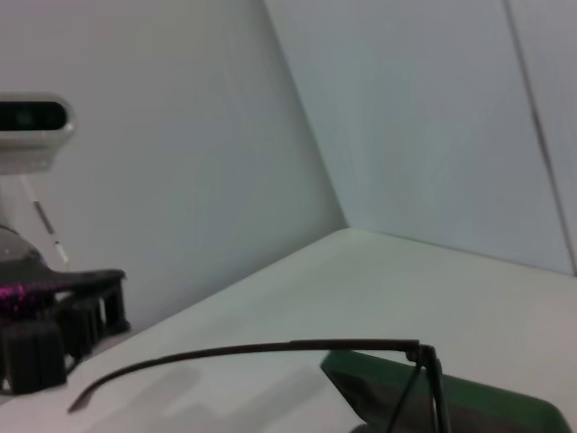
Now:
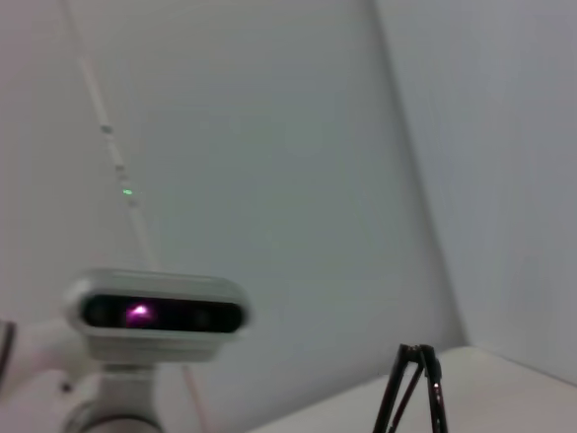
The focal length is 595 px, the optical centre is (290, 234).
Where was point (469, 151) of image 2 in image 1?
[322, 34]
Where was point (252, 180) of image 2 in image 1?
[105, 74]
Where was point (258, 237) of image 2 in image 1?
[120, 134]
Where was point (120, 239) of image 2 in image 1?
out of view
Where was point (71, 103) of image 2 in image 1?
out of view
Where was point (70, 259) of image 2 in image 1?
out of view
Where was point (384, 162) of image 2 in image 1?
[242, 51]
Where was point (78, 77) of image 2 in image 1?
out of view
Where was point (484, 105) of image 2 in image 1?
out of view
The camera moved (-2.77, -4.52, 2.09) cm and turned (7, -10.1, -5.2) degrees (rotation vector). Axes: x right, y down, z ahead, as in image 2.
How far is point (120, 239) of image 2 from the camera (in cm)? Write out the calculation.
Match in image 1: out of view, so can't triangulate
Depth ≈ 68.3 cm
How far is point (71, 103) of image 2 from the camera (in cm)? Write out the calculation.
Match in image 1: out of view, so can't triangulate
Depth ≈ 66.7 cm
